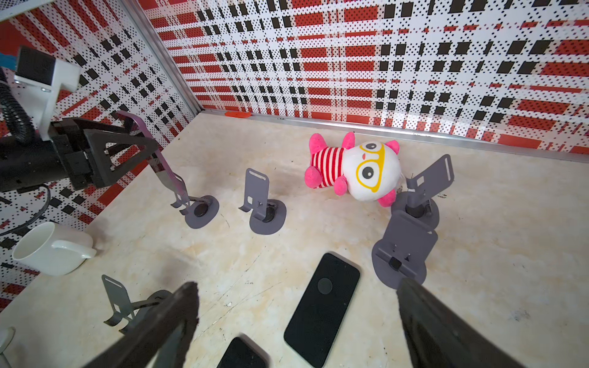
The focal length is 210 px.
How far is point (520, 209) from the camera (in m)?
0.361
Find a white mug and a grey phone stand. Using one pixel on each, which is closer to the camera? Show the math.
White mug: pixel (54, 248), depth ≈ 42.8 cm
Grey phone stand: pixel (258, 183), depth ≈ 38.5 cm
Compare the depths: 38.5 < 42.8
Closer: grey phone stand
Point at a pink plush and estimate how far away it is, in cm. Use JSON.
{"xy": [387, 200], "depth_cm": 38.9}
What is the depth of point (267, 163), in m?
0.557
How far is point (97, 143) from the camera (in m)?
0.249
